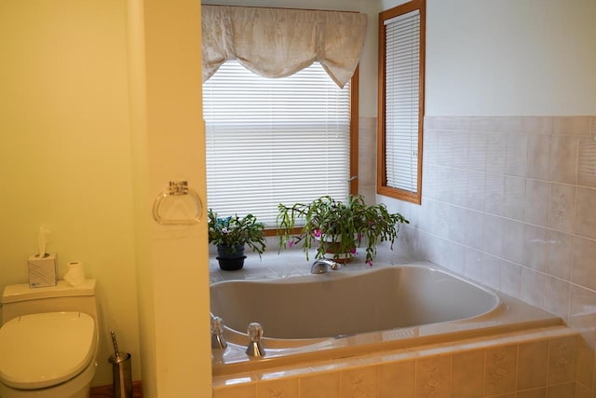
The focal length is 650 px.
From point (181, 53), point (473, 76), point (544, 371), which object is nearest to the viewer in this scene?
point (181, 53)

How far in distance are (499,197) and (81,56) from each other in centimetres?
219

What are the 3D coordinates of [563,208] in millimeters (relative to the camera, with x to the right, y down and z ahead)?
(1198, 42, 2908)

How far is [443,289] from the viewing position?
3.65 m

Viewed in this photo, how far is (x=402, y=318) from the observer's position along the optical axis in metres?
3.82

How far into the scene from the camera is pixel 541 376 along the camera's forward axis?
2877 mm

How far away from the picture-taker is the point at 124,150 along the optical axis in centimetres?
316

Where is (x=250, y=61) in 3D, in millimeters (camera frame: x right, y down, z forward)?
(-299, -878, 4109)

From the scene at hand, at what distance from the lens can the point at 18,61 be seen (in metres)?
3.01

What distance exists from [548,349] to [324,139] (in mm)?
2152

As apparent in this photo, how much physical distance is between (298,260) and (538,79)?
1.83 meters

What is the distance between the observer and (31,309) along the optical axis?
9.63ft

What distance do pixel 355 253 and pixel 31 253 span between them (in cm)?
190

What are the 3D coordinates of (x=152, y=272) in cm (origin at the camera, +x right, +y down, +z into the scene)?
(-52, 26, 229)

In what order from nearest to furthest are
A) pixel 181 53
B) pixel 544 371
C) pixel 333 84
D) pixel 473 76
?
1. pixel 181 53
2. pixel 544 371
3. pixel 473 76
4. pixel 333 84

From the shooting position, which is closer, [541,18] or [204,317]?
[204,317]

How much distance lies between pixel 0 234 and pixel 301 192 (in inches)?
79.0

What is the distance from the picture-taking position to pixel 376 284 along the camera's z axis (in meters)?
3.88

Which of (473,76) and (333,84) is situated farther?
(333,84)

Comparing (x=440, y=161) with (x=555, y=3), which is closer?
(x=555, y=3)

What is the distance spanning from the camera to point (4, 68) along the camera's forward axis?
2.99 metres

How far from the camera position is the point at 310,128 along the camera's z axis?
4.43 m

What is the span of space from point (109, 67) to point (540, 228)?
2.20m
